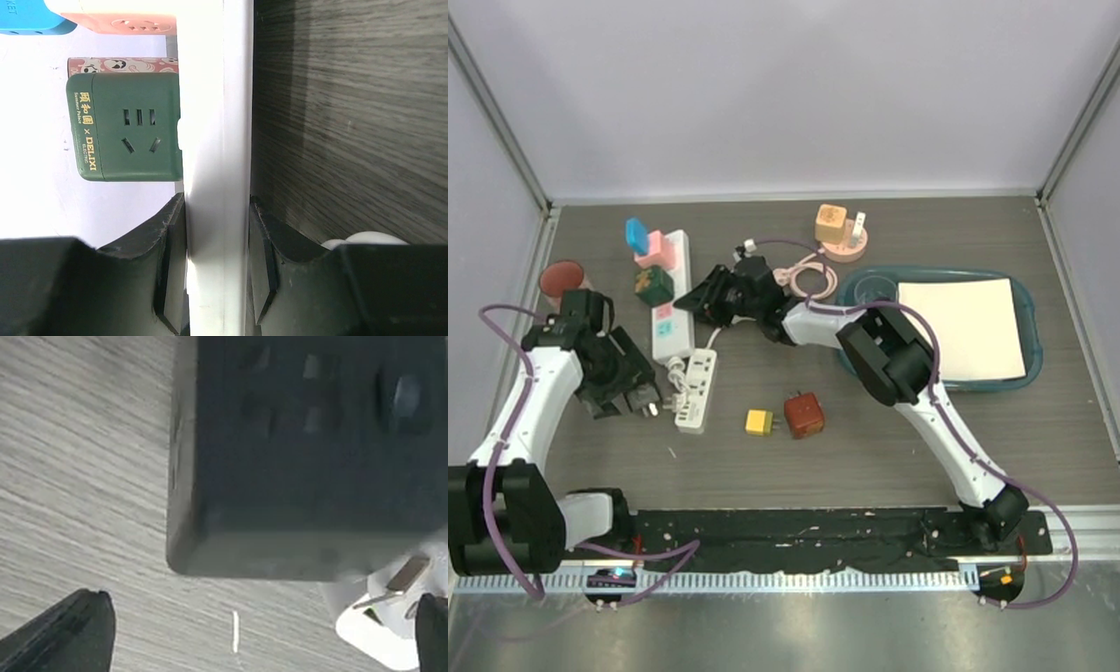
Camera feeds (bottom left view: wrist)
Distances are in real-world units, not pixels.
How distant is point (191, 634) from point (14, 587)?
7.1 centimetres

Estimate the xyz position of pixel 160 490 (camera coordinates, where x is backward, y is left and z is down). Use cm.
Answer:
(-22.0, 2.1, -0.5)

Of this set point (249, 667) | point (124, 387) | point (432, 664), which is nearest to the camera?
point (432, 664)

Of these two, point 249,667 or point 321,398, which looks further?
point 249,667

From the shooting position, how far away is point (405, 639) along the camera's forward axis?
23.1cm

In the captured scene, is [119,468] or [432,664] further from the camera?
[119,468]

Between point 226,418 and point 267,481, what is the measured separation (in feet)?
0.051

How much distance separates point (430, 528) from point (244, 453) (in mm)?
43

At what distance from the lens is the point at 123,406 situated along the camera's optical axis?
20.0 cm

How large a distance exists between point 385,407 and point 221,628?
0.144m

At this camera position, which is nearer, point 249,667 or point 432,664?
point 432,664

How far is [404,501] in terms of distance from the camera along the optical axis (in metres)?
0.137

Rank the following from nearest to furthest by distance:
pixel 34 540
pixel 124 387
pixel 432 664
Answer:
pixel 432 664 < pixel 124 387 < pixel 34 540

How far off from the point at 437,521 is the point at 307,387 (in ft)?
0.132

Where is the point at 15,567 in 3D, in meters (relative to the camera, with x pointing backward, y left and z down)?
(-0.231, 0.072, 0.022)

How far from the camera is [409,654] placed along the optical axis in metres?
0.237

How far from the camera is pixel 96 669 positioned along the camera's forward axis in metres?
0.135

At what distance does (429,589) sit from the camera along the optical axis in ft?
0.666

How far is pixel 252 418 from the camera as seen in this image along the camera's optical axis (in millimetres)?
137

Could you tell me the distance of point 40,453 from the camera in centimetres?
20.7

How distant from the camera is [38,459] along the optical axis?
207mm

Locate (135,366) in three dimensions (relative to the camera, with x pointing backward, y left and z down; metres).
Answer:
(-0.194, 0.025, -0.040)

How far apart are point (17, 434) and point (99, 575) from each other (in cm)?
6.2
